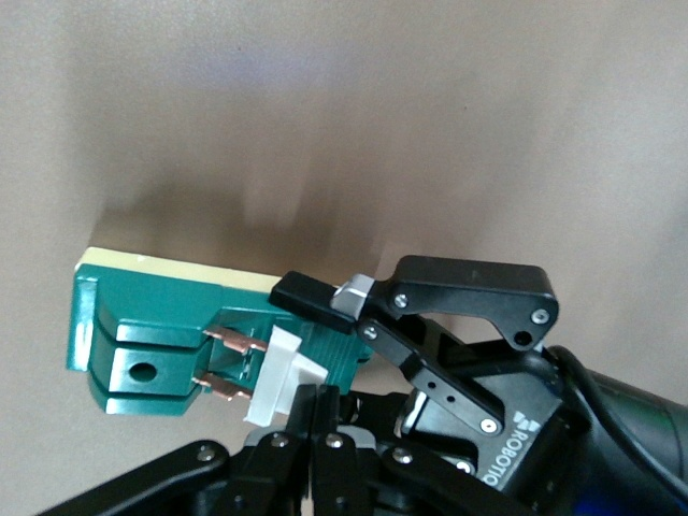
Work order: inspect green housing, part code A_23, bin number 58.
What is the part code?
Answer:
The part code is A_23.
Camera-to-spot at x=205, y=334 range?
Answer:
It's roughly 14.0 cm from the lens.
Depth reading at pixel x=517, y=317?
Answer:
Depth: 13.2 cm.
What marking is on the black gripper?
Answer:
It has white lettering that reads "ROBOTIQ".
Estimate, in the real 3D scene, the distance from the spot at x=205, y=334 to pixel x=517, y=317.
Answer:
approx 10.2 cm
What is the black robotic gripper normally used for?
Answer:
Grasping
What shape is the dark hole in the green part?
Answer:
Round
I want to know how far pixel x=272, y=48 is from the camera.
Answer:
It's about 14.6 cm away.
